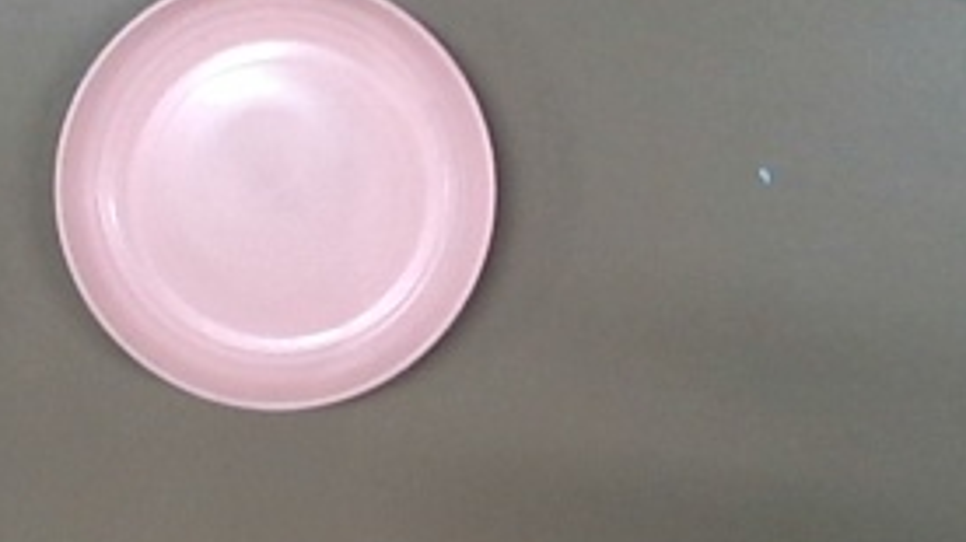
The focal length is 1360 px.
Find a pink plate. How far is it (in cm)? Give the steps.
Position in the image: (278, 148)
Edges: (57, 188), (495, 188)
Size in pixels = 495 - 57 = 438 px
Physical size ≈ 20.0 cm
Distance from the camera = focal length * physical size / size in pixels = 1360 * 20.0 / 438 = 62.1 cm
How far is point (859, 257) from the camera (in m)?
0.620
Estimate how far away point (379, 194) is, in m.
0.625
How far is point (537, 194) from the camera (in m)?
0.627
